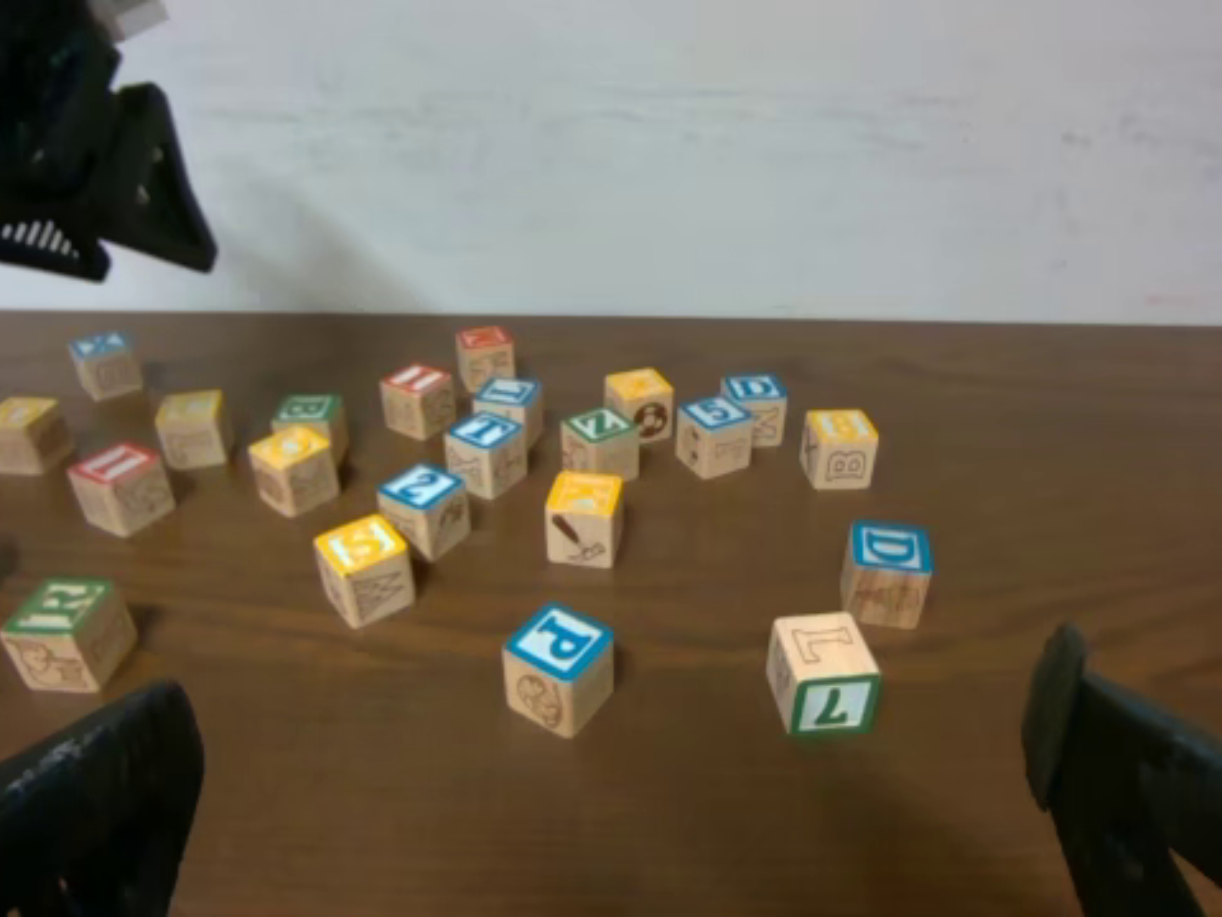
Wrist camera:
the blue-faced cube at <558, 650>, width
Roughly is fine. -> It's about 4 centimeters across.
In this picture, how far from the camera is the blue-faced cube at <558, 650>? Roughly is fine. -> Estimated at 29 centimeters.
